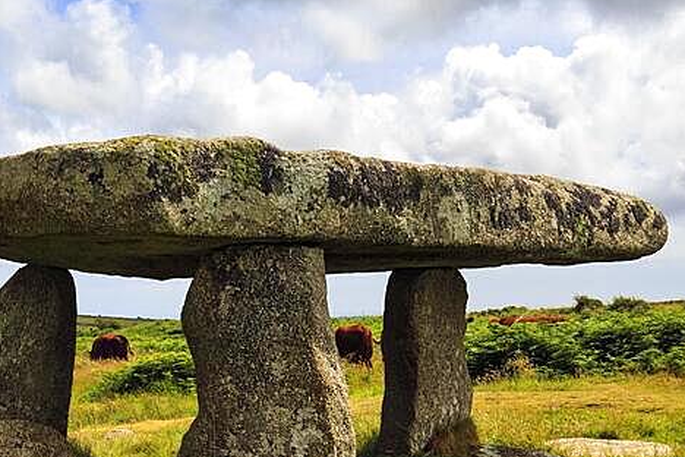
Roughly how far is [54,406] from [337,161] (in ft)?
13.0

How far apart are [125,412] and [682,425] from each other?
876cm

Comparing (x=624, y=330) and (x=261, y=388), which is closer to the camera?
(x=261, y=388)

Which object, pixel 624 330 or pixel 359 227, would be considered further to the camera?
pixel 624 330

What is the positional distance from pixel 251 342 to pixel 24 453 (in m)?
2.17

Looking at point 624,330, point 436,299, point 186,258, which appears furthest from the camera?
point 624,330

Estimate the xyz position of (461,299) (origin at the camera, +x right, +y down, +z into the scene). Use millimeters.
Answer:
(1428, 883, 11340)

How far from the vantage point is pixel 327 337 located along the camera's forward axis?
823cm

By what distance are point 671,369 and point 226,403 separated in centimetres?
1262

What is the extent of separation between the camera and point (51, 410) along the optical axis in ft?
29.6

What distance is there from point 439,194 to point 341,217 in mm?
1180

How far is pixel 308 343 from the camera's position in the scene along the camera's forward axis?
26.3 ft

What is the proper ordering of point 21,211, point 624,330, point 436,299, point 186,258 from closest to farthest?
point 21,211
point 186,258
point 436,299
point 624,330

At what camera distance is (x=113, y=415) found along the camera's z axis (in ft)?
49.9

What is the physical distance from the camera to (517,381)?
18473mm

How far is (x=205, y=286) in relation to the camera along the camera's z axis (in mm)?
8119

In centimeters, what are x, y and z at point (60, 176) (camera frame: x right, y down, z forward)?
(-219, -41, 689)

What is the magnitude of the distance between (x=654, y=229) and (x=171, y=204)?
624 centimetres

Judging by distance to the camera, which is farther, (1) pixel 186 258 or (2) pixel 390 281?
(2) pixel 390 281

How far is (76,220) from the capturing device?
6900 millimetres

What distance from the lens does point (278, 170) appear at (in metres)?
7.60

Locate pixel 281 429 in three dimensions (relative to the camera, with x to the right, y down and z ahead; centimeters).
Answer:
(-52, 173, 767)

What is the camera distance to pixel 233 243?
8034 mm
